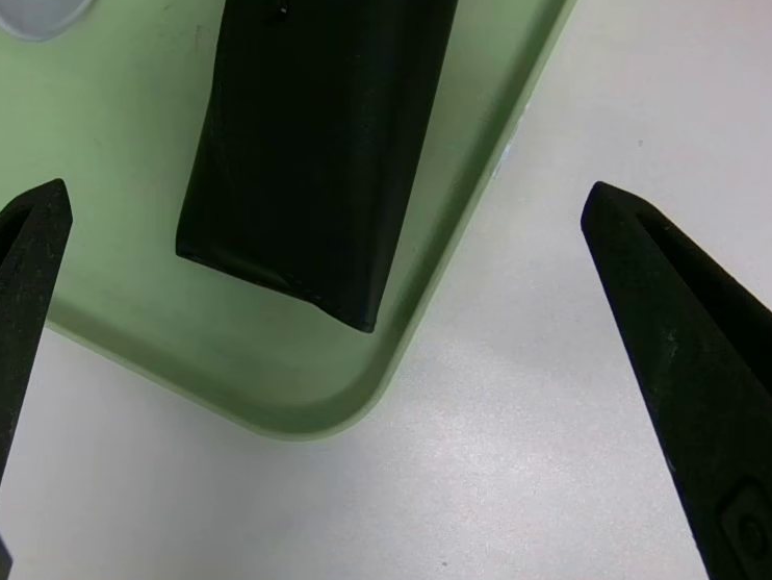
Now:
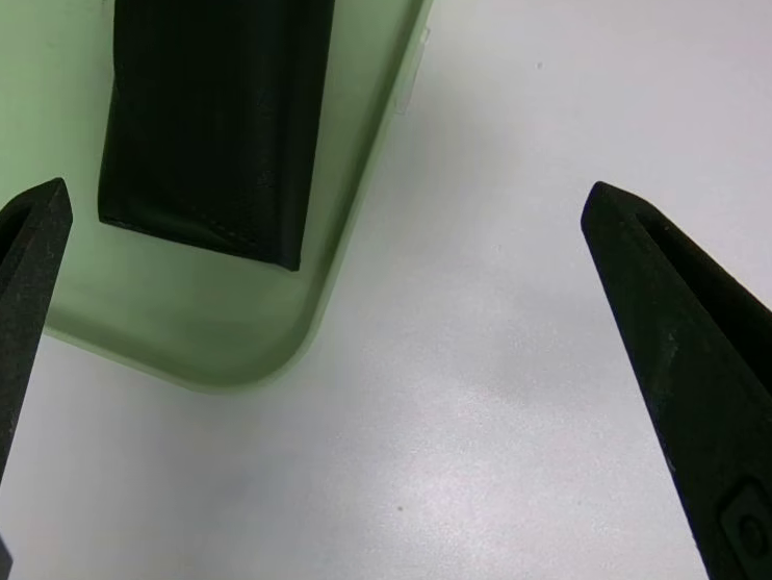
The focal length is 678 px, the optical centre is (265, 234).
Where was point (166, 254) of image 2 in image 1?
[239, 294]
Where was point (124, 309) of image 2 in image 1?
[191, 343]
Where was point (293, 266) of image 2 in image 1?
[368, 326]
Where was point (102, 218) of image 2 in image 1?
[179, 251]
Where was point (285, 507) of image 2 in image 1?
[332, 551]
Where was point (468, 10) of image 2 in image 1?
[577, 80]
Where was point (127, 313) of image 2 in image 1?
[194, 347]
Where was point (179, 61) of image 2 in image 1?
[283, 117]
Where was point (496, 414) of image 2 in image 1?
[553, 488]
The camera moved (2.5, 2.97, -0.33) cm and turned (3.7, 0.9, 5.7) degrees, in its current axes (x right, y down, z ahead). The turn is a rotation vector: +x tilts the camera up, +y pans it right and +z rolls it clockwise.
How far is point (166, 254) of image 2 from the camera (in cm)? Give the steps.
In image 1: (239, 294)
Lens distortion: small
With the camera's turn undone = (239, 294) rotated by (-3.7, -0.9, -5.7) degrees = (236, 341)
Disparity in y = 341 - 254 = 87 px
Pixels from centre = 341 - 234 = 107 px
Depth = (focal length × move down - pixels from centre × move ahead) / disparity = (678 × 2.97 - 107 × (-0.33)) / 87 = (2013.66 - (-35.31)) / 87 = 2048.97 / 87 = 23.6 cm
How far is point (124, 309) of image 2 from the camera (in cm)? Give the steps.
In image 1: (191, 343)
Lens distortion: small
With the camera's turn undone = (191, 343) rotated by (-3.7, -0.9, -5.7) degrees = (193, 396)
Disparity in y = 396 - 309 = 87 px
Pixels from centre = 396 - 234 = 162 px
Depth = (focal length × move down - pixels from centre × move ahead) / disparity = (678 × 2.97 - 162 × (-0.33)) / 87 = (2013.66 - (-53.46)) / 87 = 2067.12 / 87 = 23.8 cm
